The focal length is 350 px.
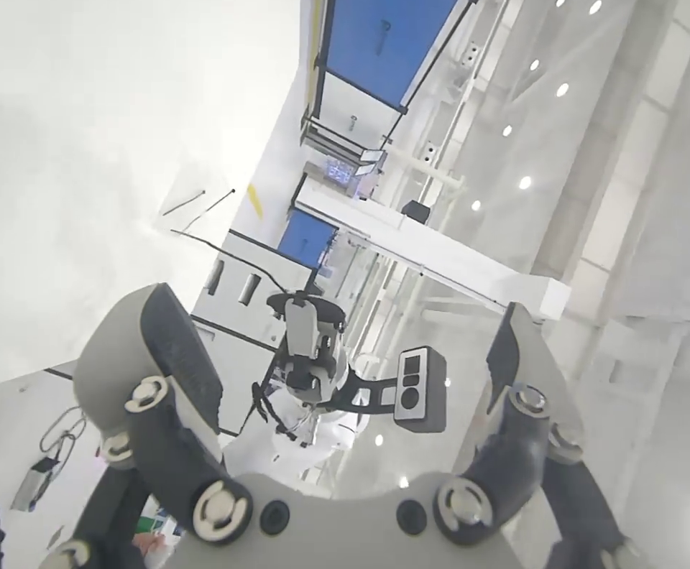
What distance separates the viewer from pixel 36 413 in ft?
4.762

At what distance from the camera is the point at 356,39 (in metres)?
2.305

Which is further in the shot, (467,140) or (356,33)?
(467,140)

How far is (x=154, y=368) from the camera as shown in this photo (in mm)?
77

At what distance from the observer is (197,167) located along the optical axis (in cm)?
41.8

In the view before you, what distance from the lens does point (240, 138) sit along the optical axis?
0.517 m

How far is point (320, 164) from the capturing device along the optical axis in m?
4.023

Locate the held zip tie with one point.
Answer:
[226,252]

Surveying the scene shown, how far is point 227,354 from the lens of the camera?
1188 mm

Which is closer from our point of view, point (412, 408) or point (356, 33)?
point (412, 408)

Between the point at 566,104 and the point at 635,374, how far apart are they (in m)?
3.389

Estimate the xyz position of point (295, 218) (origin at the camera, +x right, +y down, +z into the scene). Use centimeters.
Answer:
(-66.9, -89.3, 441.5)

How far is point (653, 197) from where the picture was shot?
3439 mm

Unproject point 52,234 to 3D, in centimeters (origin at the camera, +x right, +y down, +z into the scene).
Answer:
(-21.7, -3.7, 23.7)

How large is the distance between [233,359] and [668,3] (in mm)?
5694

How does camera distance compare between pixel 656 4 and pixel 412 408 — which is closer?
pixel 412 408

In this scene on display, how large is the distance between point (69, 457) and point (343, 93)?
3286 mm

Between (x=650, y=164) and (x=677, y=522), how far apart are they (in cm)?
346.1
